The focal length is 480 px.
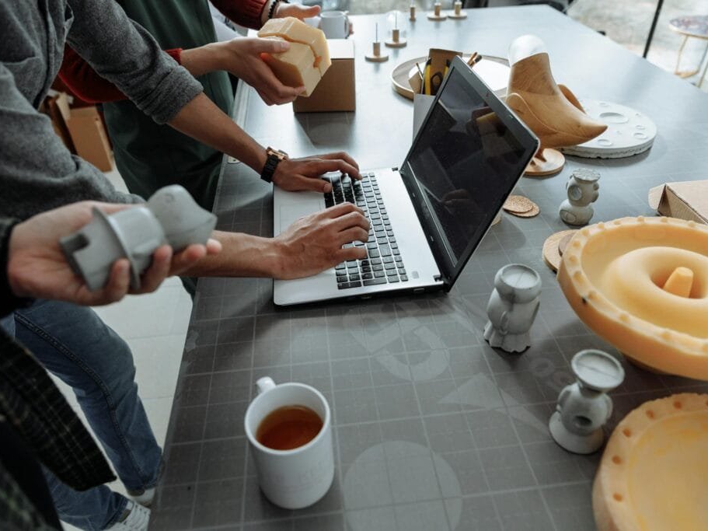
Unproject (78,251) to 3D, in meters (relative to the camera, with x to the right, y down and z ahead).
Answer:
(-0.24, -0.01, 0.42)

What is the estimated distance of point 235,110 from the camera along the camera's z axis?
1.50 m

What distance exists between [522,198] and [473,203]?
310 mm

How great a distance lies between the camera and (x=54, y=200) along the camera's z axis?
23.8 inches

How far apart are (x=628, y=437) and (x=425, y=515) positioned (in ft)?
0.79

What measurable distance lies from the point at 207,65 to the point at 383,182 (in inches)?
19.3

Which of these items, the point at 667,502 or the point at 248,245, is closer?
the point at 667,502

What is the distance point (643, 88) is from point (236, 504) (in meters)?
1.58

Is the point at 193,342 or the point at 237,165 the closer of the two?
the point at 193,342

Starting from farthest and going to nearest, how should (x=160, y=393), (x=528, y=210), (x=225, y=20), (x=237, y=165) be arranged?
(x=225, y=20), (x=160, y=393), (x=237, y=165), (x=528, y=210)

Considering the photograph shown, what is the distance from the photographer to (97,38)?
35.4 inches

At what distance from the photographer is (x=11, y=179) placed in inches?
22.2

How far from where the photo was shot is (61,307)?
956mm

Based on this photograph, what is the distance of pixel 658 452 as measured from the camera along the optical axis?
0.53 metres

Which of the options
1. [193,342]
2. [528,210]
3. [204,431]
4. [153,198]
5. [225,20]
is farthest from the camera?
[225,20]

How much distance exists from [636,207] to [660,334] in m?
0.51

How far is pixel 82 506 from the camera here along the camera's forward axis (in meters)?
1.04

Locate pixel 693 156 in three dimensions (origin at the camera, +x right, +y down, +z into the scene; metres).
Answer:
(0.81, -0.26, 1.15)

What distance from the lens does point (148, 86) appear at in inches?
38.0

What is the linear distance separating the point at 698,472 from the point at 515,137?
46 cm

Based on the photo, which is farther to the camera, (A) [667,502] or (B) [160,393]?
(B) [160,393]

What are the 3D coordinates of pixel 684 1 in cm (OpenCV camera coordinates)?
(246, -197, 360)

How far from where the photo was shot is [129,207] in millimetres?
469
